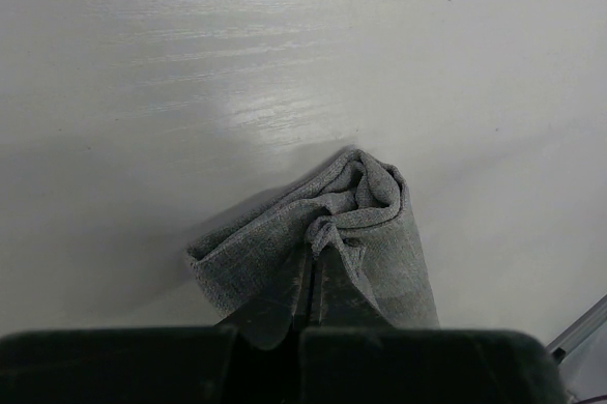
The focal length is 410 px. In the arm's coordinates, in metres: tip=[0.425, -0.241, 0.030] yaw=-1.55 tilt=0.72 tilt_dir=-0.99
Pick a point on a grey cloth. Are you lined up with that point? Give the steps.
Grey cloth: pixel (352, 209)
Where the gripper would land if lowered straight down: (295, 233)
Error right in the picture ≈ 0.017 m
Error up in the picture ≈ 0.011 m
Picture right, in the arm's axes = (cos(yaw), sin(yaw)) = (cos(-1.55), sin(-1.55)) = (0.021, -1.000)
Picture up, in the arm's axes = (-sin(yaw), cos(yaw)) = (1.000, 0.021)
Move = error right × picture right + error up × picture up = 0.017 × (0.021, -1.000) + 0.011 × (1.000, 0.021) = (0.011, -0.017) m
New position = tip + move = (0.425, -0.241) + (0.011, -0.017) = (0.436, -0.258) m
Distance to move = √(0.011² + (-0.017)²) = 0.02025 m
Lined up (within 0.02 m)? 0.02025 ≥ 0.02, so no
